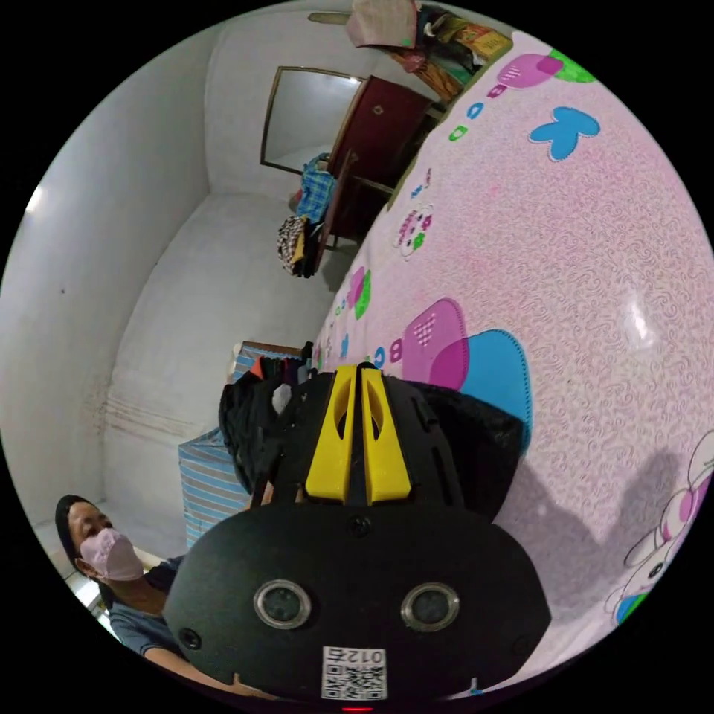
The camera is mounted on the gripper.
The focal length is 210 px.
(1) Tell me: point x=205, y=230 or point x=492, y=239, which is nearer the camera?
Solution: point x=492, y=239
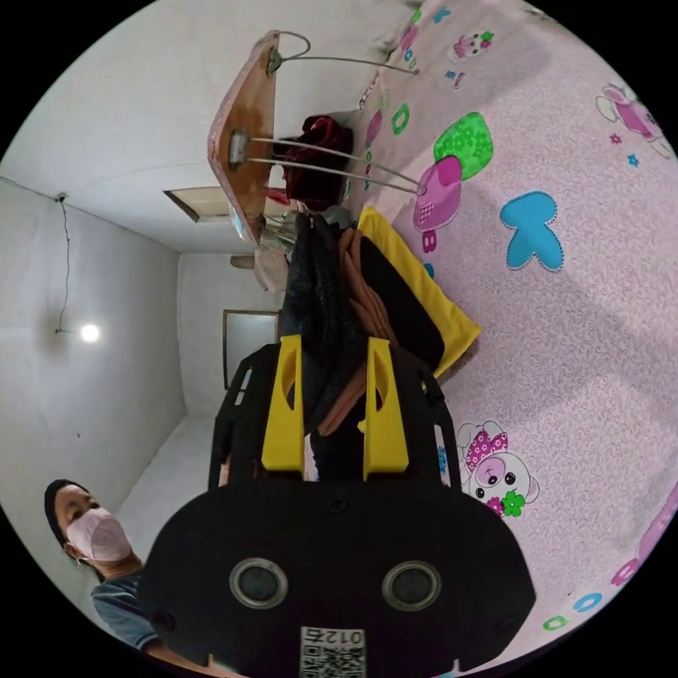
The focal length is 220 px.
(2) Tell me: point x=194, y=475 or point x=169, y=372, which is nearer the camera?
Solution: point x=194, y=475
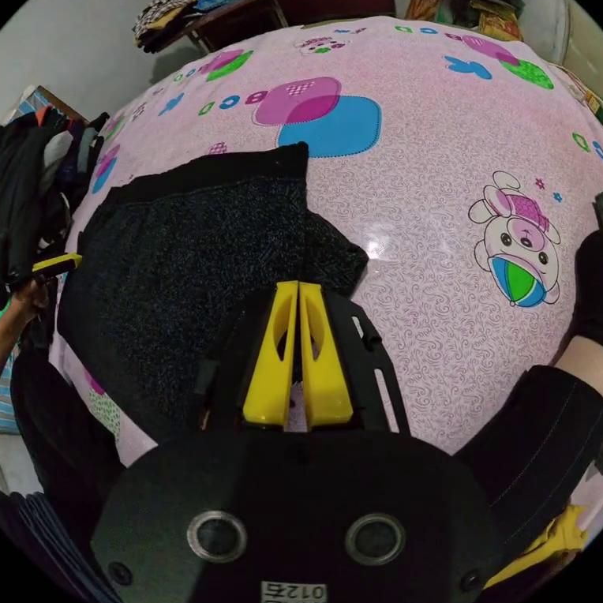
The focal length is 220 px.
(3) Tell me: point x=324, y=253 or point x=286, y=140, which is nearer the camera?
Solution: point x=324, y=253
